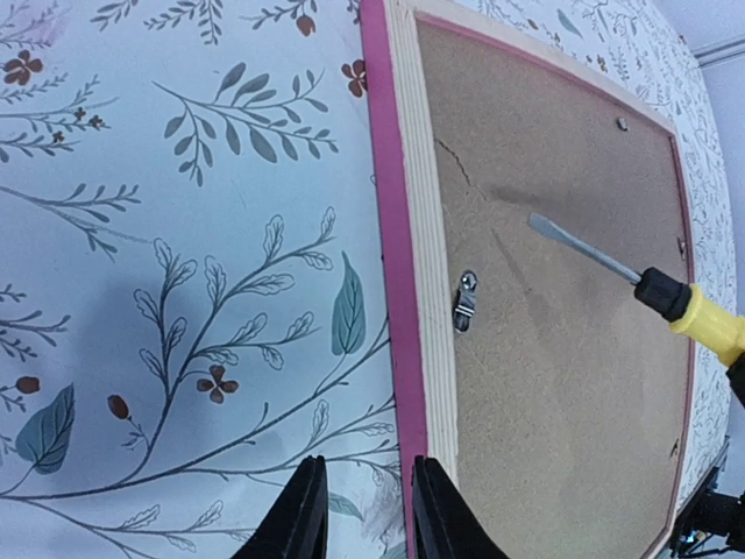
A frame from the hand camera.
With respect to the fingers, the yellow-handled screwdriver is located on the right.
Lining the jaws up with the metal clip near (463, 311) requires a translation of 3 centimeters to the right and 1 centimeter up.
The forward distance from the fingertips along the tool axis to the metal clip near (463, 311) is 6 centimeters.
To bring the jaws onto the yellow-handled screwdriver vertically in the wrist view, the gripper should travel 3 centimeters up.
